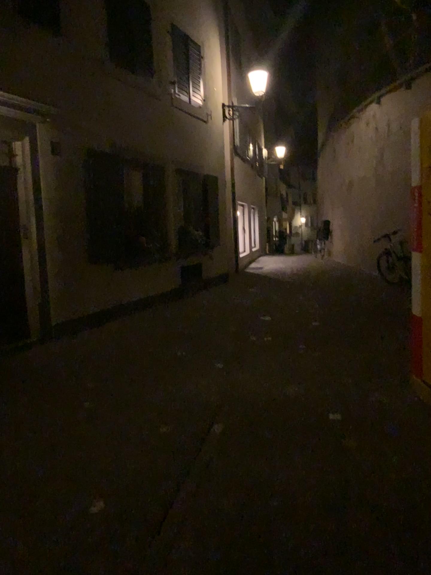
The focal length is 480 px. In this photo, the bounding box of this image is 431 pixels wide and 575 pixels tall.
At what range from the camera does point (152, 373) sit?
4.73 meters

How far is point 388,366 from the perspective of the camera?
177 inches

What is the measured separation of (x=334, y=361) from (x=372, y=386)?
674mm

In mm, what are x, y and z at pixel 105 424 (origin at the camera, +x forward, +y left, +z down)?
(3562, 813, 1068)

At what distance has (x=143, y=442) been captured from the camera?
130 inches

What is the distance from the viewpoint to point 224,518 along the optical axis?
2438 millimetres

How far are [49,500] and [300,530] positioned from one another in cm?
135

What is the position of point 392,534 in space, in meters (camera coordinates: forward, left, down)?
(2.21, -0.82, 1.17)

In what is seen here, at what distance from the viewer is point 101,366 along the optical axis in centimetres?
489

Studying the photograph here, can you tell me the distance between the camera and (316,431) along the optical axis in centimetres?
338

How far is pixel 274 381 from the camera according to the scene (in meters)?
4.43

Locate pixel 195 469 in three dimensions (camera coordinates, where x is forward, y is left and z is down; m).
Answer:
(2.94, 0.12, 1.16)

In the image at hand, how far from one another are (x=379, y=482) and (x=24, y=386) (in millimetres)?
3181

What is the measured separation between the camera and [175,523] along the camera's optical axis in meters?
2.42

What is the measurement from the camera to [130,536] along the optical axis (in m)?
2.32

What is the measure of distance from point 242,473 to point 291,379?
167 cm
